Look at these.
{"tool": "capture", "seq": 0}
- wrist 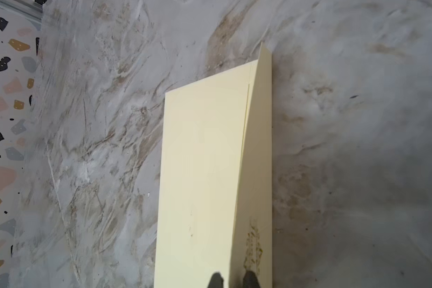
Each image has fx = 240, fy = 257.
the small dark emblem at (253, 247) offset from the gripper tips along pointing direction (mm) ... 18
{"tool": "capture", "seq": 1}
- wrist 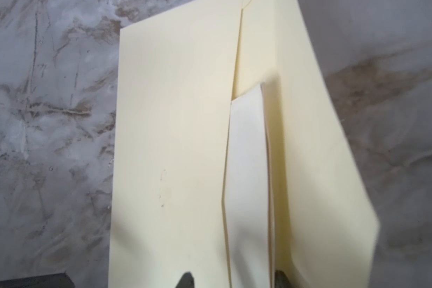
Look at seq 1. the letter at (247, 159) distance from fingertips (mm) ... 51
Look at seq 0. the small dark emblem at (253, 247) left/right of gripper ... right
